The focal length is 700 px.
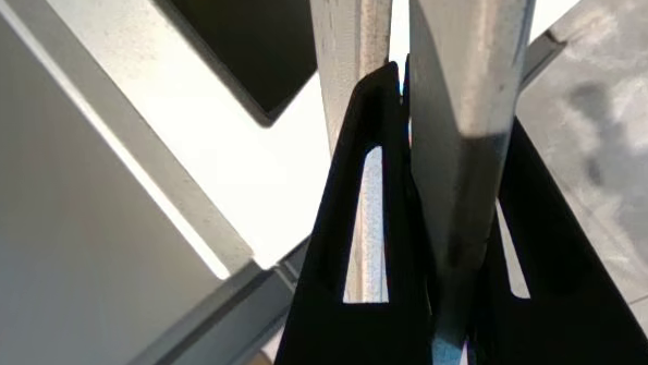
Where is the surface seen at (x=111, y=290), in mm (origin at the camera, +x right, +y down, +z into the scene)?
(-221, 109, 744)

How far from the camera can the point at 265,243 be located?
2.556ft

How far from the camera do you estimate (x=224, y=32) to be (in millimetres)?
719

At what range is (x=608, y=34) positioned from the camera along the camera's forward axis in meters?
1.265

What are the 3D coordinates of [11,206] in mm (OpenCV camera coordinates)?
(-323, 22, 734)

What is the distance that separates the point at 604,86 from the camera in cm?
131.8

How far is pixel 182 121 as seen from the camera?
767 mm

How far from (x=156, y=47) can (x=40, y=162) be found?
18.0 cm

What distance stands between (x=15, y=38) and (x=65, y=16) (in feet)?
0.199

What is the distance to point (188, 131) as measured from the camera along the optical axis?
767mm

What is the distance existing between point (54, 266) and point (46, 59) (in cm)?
24.1

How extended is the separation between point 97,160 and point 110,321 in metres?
0.180

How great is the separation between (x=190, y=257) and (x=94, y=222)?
0.109m

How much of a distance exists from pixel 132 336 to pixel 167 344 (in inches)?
1.44

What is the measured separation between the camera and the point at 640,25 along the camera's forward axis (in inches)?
47.88

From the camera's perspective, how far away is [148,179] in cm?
78.8

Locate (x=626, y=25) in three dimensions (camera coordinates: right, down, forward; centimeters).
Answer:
(56.0, -29.1, 123.4)

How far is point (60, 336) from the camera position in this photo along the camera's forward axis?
2.318ft
